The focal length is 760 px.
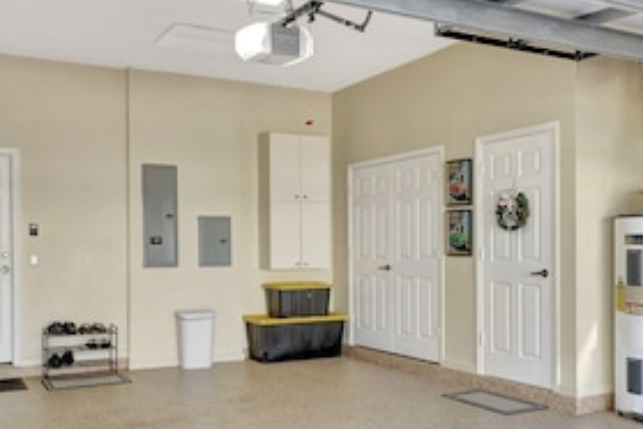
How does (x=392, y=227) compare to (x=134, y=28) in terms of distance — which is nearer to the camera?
(x=134, y=28)

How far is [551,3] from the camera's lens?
3.99 metres

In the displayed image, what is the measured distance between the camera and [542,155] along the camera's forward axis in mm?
5846

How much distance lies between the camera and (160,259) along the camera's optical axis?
24.7ft

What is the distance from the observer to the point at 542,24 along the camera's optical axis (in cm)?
411

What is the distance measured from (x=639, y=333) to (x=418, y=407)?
1659 millimetres

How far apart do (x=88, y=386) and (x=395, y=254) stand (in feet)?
10.3

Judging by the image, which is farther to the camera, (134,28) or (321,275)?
(321,275)

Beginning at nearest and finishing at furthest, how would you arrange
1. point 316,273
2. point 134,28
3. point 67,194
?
point 134,28
point 67,194
point 316,273

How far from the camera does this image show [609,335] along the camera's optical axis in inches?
225

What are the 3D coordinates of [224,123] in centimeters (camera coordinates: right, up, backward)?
(-102, 94, -793)

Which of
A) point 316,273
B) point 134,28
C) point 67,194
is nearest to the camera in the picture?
point 134,28

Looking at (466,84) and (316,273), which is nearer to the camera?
(466,84)

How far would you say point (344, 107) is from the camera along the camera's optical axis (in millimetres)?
8399

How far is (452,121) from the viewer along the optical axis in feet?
22.2

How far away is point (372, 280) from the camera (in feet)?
25.8

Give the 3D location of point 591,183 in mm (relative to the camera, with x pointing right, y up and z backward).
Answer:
(1982, 222, -5637)

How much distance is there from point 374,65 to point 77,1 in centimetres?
297

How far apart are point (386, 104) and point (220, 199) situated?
77.3 inches

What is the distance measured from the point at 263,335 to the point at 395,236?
1.69 meters

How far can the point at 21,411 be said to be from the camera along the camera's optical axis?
18.1 ft

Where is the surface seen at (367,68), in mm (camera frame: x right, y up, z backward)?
(443, 1413, -7430)

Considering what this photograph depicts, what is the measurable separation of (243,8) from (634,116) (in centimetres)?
308
